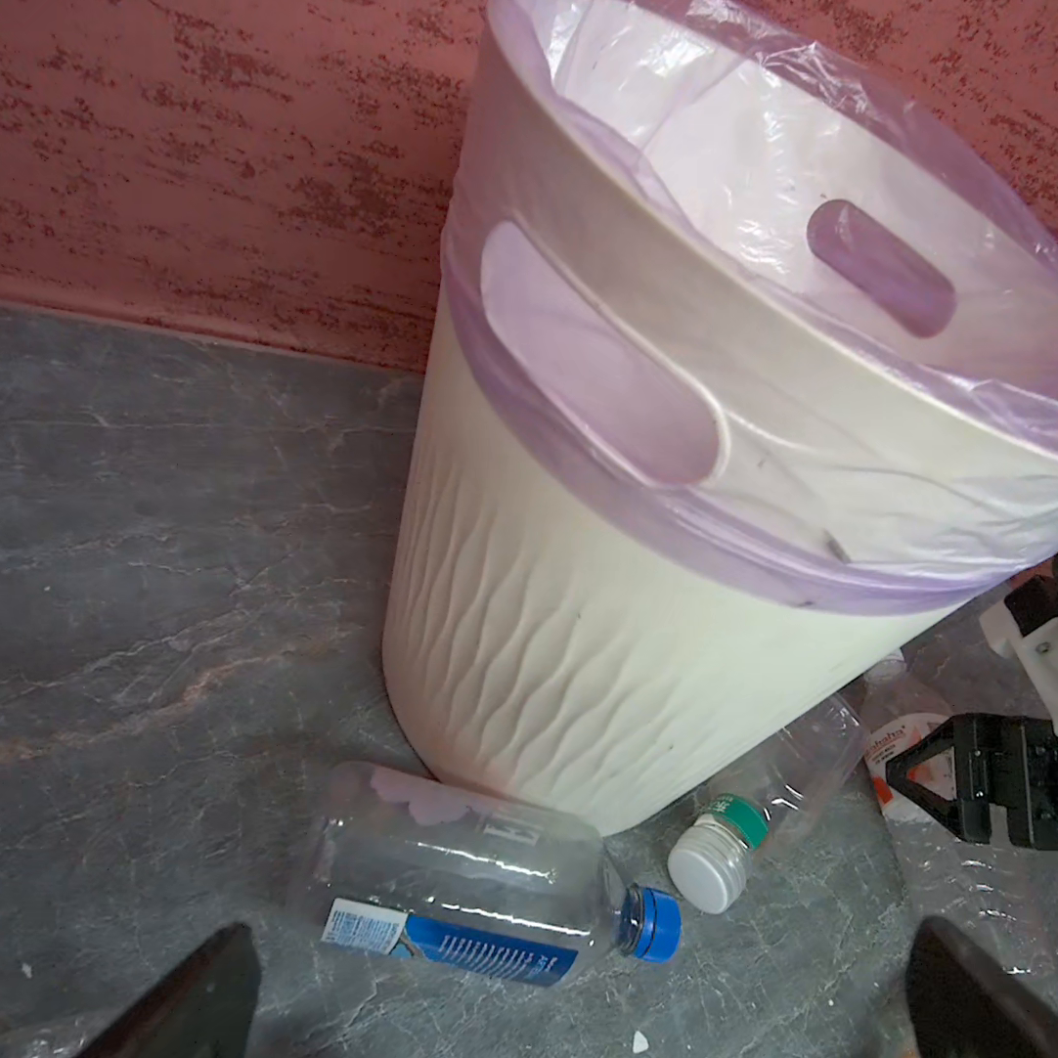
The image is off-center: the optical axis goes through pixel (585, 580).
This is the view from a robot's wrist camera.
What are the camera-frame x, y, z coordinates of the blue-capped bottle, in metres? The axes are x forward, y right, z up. (0.281, -0.045, -0.119)
